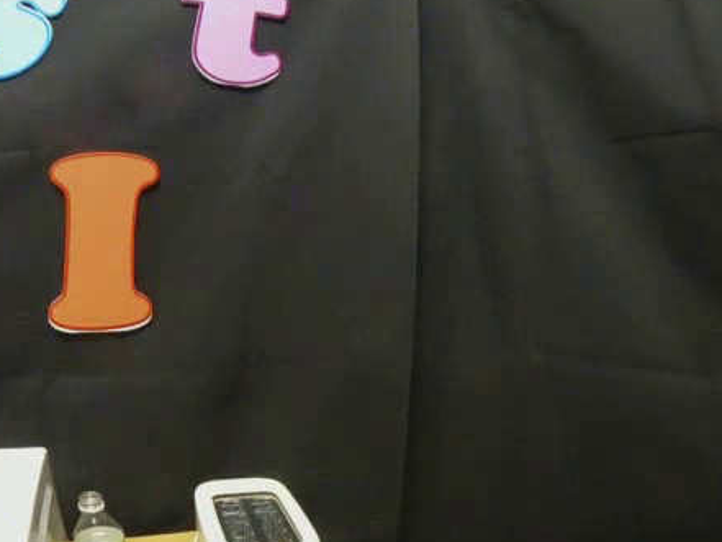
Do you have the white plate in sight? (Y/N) N
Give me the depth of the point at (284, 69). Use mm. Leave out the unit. 880
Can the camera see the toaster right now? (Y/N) Y
